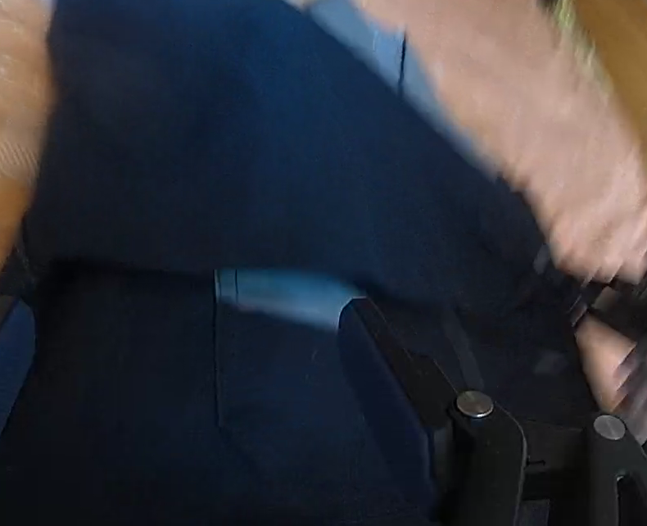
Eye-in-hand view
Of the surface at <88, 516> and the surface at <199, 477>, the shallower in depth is the surface at <88, 516>.
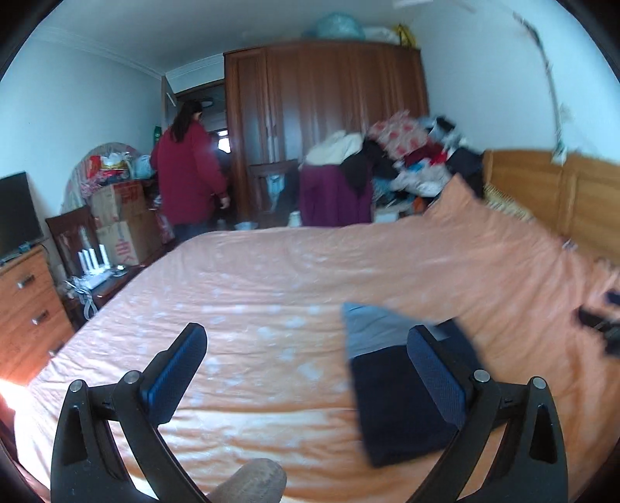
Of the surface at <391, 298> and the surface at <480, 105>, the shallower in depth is the surface at <391, 298>.
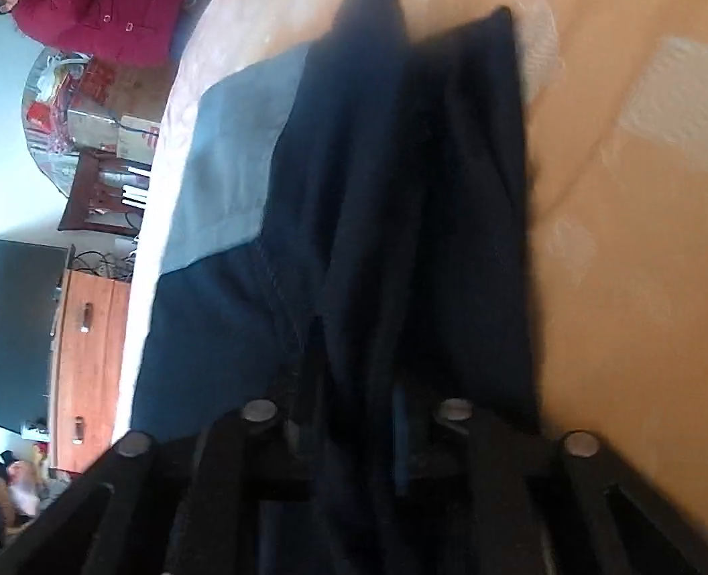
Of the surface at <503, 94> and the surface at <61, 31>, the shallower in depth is the surface at <503, 94>.
